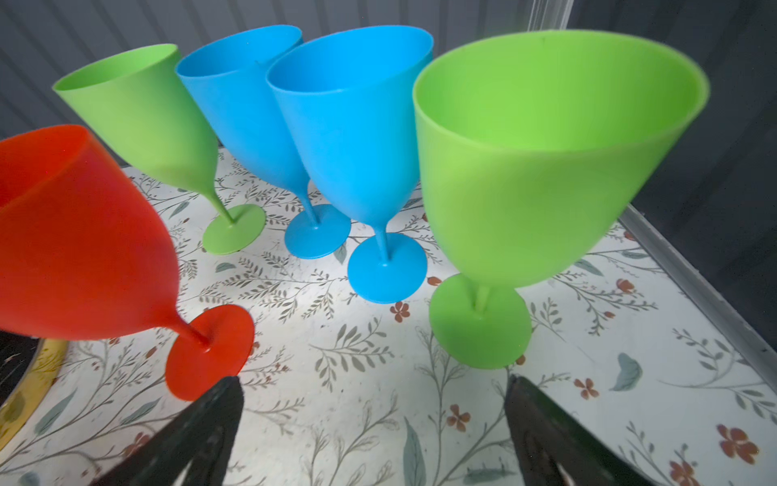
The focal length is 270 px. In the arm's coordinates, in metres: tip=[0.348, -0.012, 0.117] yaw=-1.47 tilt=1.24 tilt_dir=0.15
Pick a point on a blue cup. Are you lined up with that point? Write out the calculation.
Blue cup: pixel (365, 142)
Spot straight below the gripper: (393, 447)
Error right in the picture ≈ 0.003 m
Error up in the picture ≈ 0.086 m
Picture right, in the arm's axes = (cos(yaw), sin(yaw)) = (cos(-1.47), sin(-1.47)) = (0.101, -0.995)
Picture up, in the arm's axes = (-sin(yaw), cos(yaw)) = (0.995, 0.101)
Move = error right × picture right + error up × picture up = 0.003 × (0.101, -0.995) + 0.086 × (0.995, 0.101) = (0.086, 0.006) m
Target = tip + move = (0.348, -0.012) + (0.086, 0.006) = (0.434, -0.006) m
Length of the move = √(0.086² + 0.006²) = 0.086 m
Lined up (within 0.02 m)? 0.086 ≥ 0.02, so no
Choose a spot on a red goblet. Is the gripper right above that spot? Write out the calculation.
Red goblet: pixel (87, 254)
Spot straight below the gripper: (393, 447)
Error right in the picture ≈ -0.118 m
Error up in the picture ≈ 0.047 m
Picture right, in the arm's axes = (cos(yaw), sin(yaw)) = (cos(-1.47), sin(-1.47)) = (0.101, -0.995)
Picture up, in the arm's axes = (-sin(yaw), cos(yaw)) = (0.995, 0.101)
Move = error right × picture right + error up × picture up = -0.118 × (0.101, -0.995) + 0.047 × (0.995, 0.101) = (0.035, 0.122) m
Target = tip + move = (0.348, -0.012) + (0.035, 0.122) = (0.383, 0.110) m
Length of the move = √(0.035² + 0.122²) = 0.127 m
Lined up (within 0.02 m)? 0.127 ≥ 0.02, so no
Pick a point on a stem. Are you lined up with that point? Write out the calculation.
Stem: pixel (211, 198)
Spot straight below the gripper: (393, 447)
Error right in the picture ≈ -0.172 m
Error up in the picture ≈ 0.194 m
Picture right, in the arm's axes = (cos(yaw), sin(yaw)) = (cos(-1.47), sin(-1.47)) = (0.101, -0.995)
Picture up, in the arm's axes = (-sin(yaw), cos(yaw)) = (0.995, 0.101)
Move = error right × picture right + error up × picture up = -0.172 × (0.101, -0.995) + 0.194 × (0.995, 0.101) = (0.176, 0.191) m
Target = tip + move = (0.348, -0.012) + (0.176, 0.191) = (0.524, 0.179) m
Length of the move = √(0.176² + 0.191²) = 0.260 m
Lined up (within 0.02 m)? 0.260 ≥ 0.02, so no
